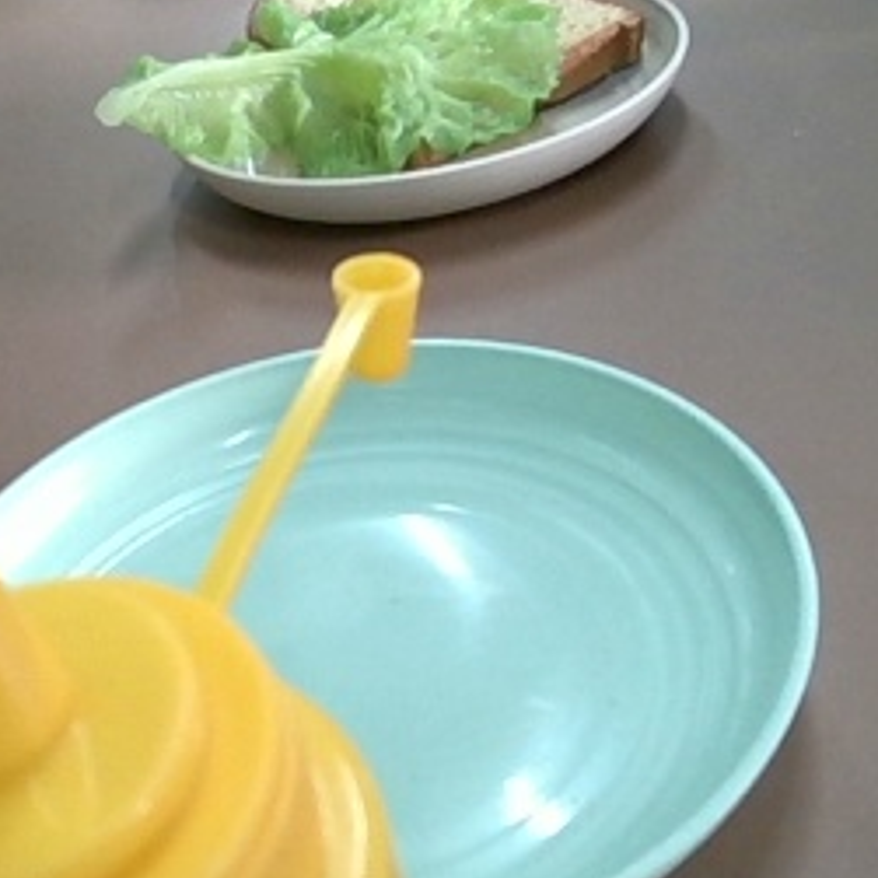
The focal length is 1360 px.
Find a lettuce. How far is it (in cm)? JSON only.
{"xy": [439, 64], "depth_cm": 49.3}
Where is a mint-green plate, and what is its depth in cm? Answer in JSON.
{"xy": [533, 571], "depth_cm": 31.1}
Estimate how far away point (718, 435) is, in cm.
30.2
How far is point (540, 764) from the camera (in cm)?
26.6
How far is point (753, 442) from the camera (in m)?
0.34
